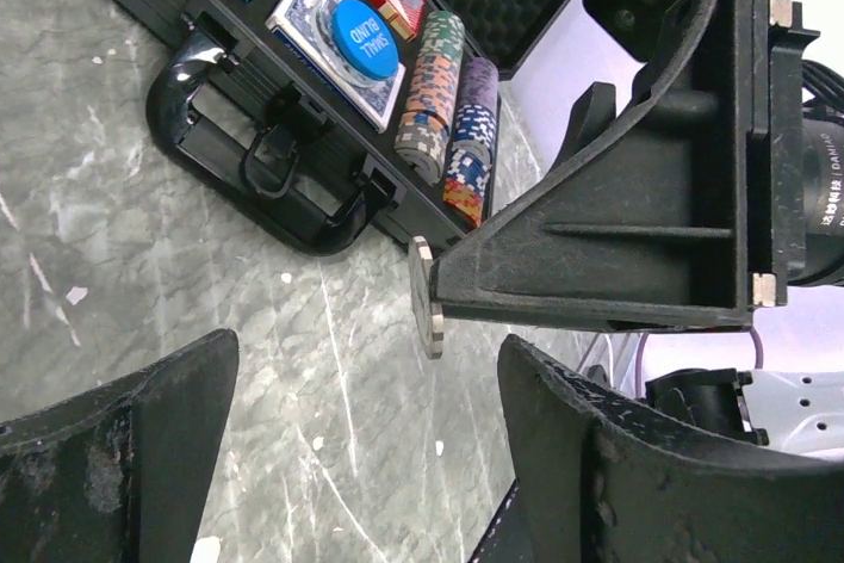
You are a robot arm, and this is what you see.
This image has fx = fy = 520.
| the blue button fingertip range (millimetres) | 213 |
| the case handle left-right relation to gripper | left |
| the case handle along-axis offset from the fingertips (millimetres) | 131 |
